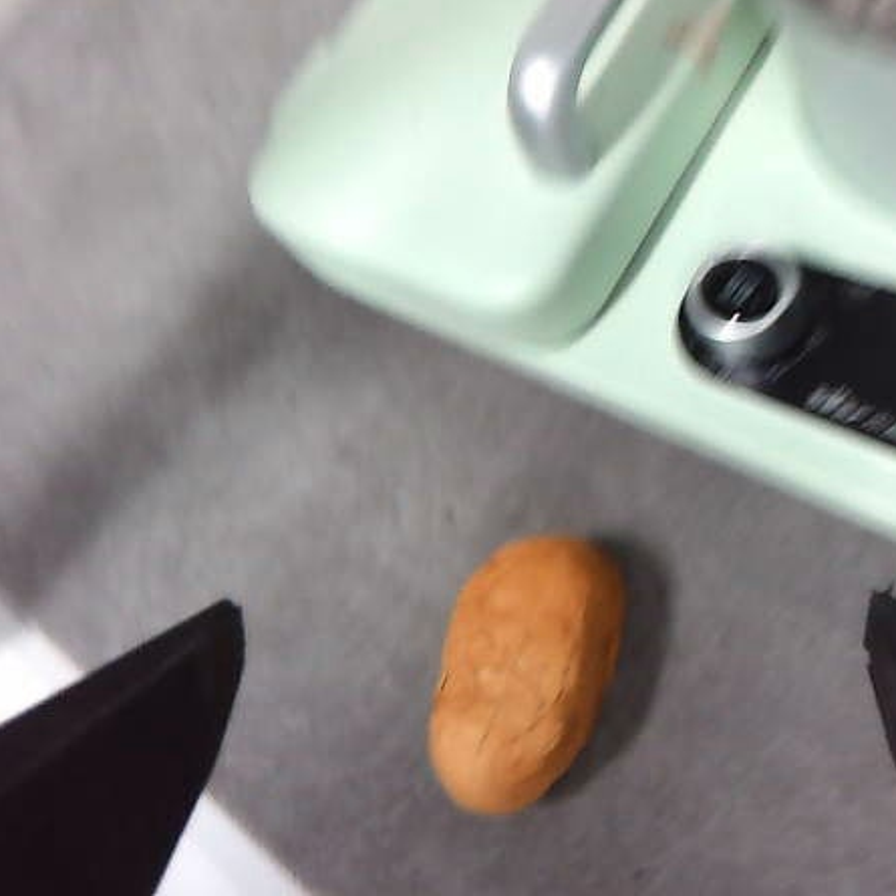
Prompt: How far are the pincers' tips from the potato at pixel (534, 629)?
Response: 0.172 m

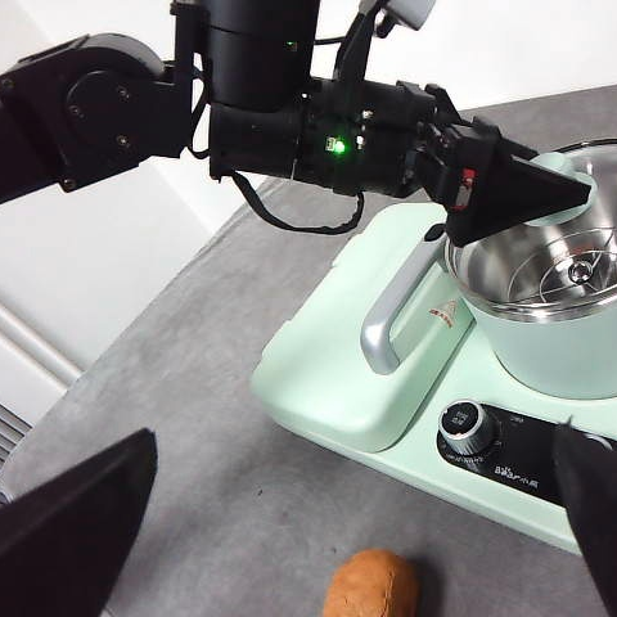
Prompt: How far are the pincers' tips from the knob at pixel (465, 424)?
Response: 0.286 m

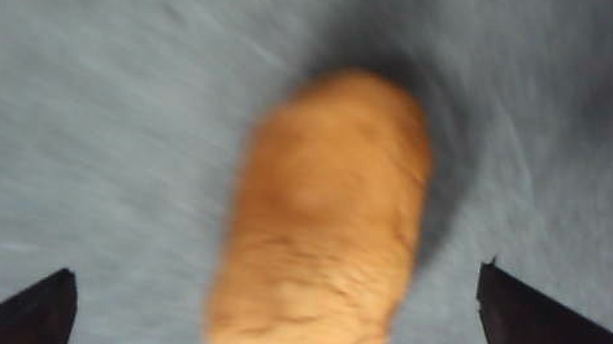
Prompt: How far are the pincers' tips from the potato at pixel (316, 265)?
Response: 0.014 m

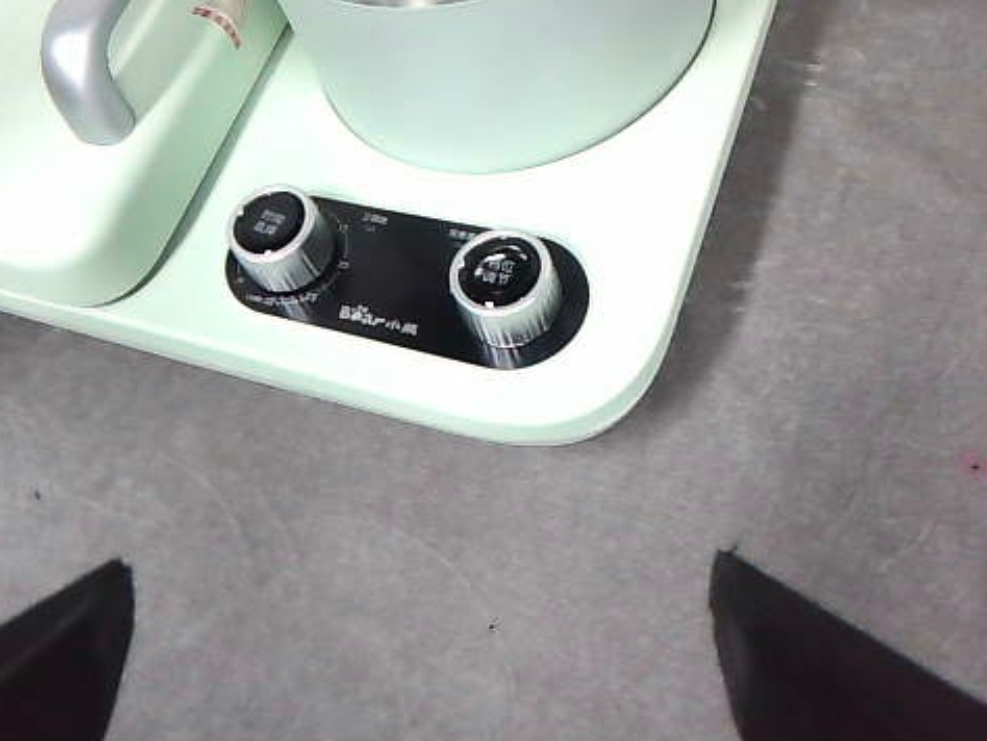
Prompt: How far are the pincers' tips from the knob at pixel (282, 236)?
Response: 0.220 m

